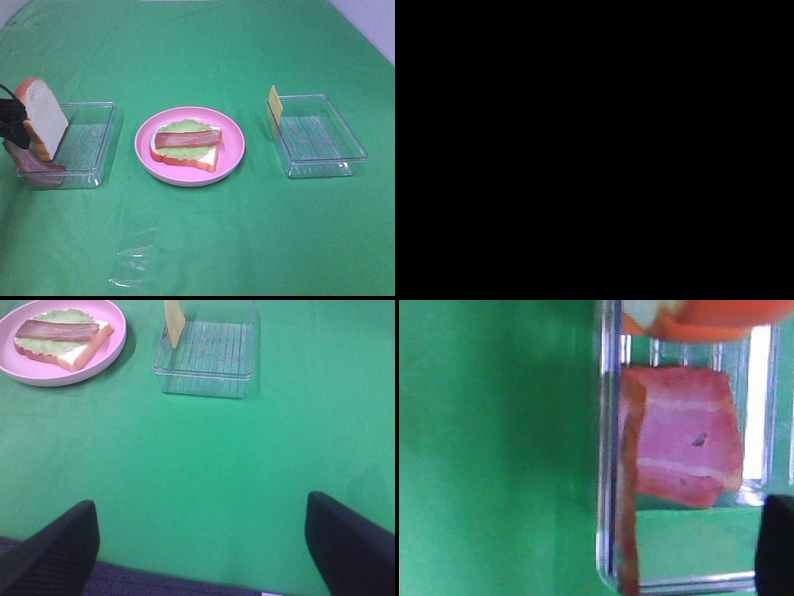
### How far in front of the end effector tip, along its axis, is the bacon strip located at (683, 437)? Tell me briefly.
About 8.4 centimeters, forward only.

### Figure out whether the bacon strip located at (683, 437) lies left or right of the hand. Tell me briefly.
Right!

